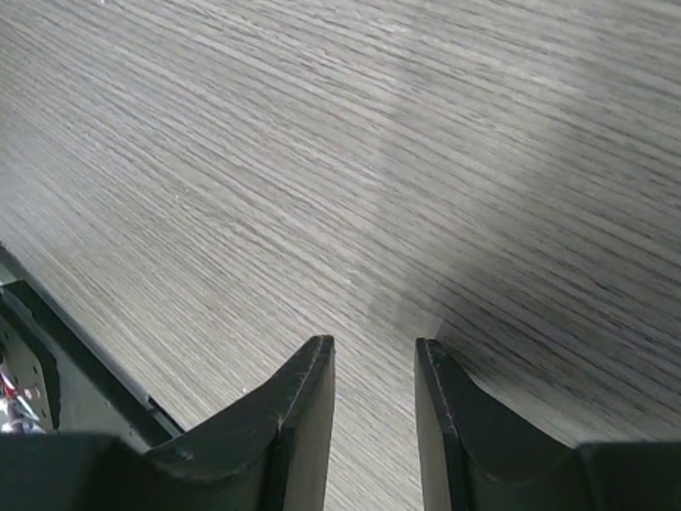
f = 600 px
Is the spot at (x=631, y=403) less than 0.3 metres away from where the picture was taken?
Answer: yes
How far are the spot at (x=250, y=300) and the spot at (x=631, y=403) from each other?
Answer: roughly 12.4 centimetres
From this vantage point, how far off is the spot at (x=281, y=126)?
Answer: roughly 16.2 centimetres
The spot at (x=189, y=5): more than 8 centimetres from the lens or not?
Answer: yes
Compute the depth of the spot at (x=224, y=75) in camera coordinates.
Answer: roughly 17.2 centimetres
